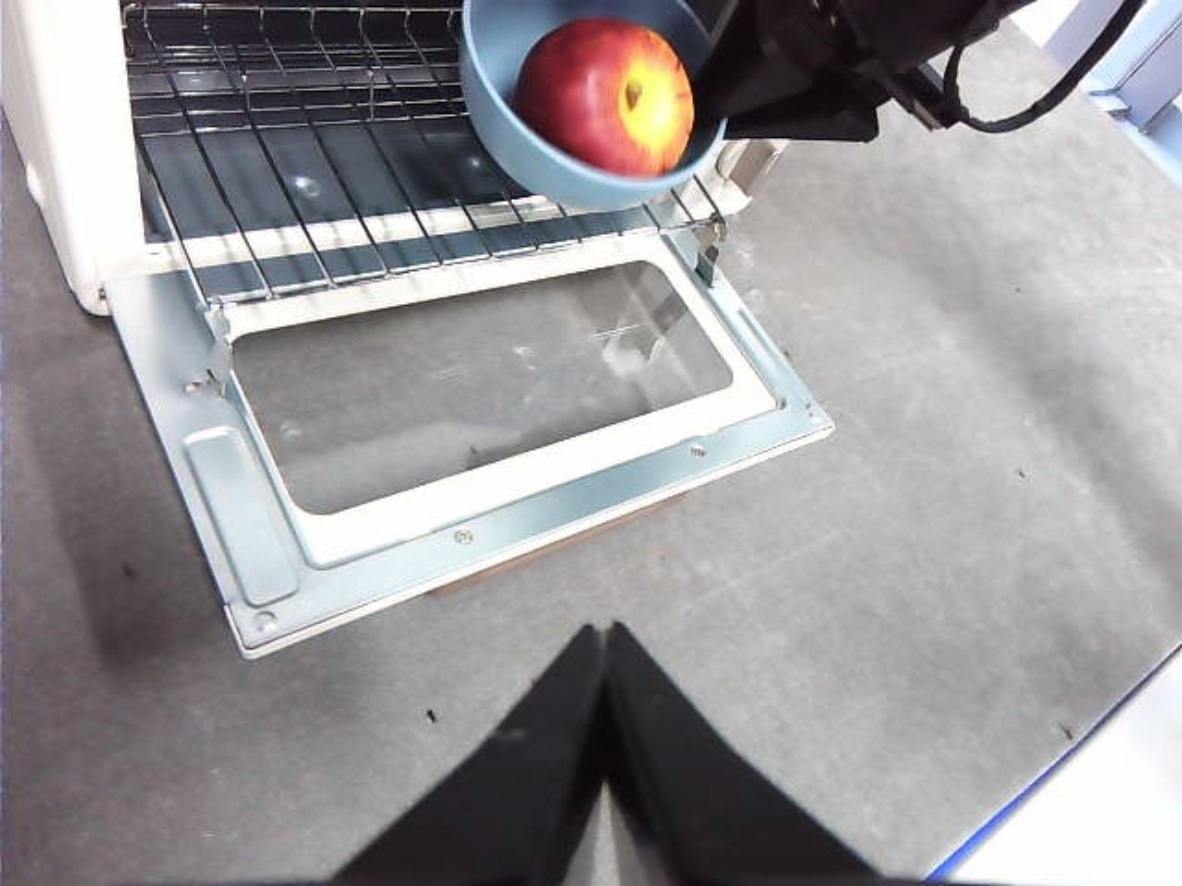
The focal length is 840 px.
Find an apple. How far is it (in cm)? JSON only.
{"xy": [604, 93], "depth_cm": 34.0}
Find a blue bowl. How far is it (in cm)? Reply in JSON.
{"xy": [503, 28], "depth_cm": 37.0}
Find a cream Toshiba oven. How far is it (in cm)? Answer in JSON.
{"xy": [416, 370], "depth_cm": 41.0}
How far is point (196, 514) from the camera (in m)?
0.292
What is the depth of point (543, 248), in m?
0.426
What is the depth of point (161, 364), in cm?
31.8
